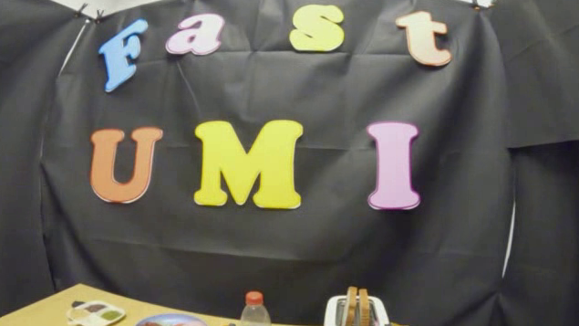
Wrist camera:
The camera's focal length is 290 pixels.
<question>Between point [166, 87] and point [458, 93], what's closest to the camera?</question>
<answer>point [458, 93]</answer>
<question>What's the camera depth reading for point [408, 297] (centimeters)?</question>
<answer>78.3 cm</answer>
<question>Does point [354, 257] lie farther from the camera than point [134, 22]?</question>
<answer>no</answer>
<question>how far away is the black cloth wall @ [290, 247] from the camera in this shot
Measure in centimeters.</question>
<answer>85.0 cm</answer>
<question>the depth at point [127, 118] (centimeters)?</question>
<answer>96.9 cm</answer>
